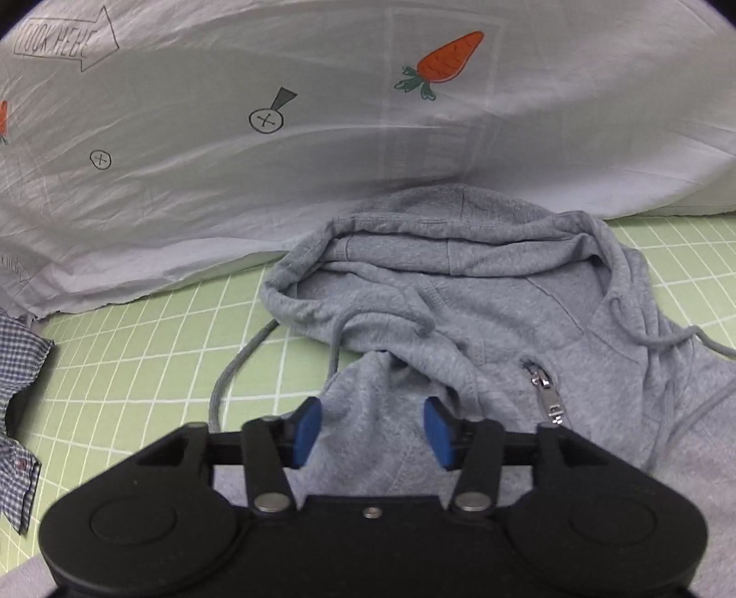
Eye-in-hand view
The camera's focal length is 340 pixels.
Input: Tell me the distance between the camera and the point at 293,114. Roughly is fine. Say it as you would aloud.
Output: two hundred twenty-four millimetres
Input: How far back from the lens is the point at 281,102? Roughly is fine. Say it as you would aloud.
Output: two hundred fourteen millimetres
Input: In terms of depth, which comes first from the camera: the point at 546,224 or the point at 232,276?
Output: the point at 546,224
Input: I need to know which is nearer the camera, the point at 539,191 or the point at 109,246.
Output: the point at 539,191
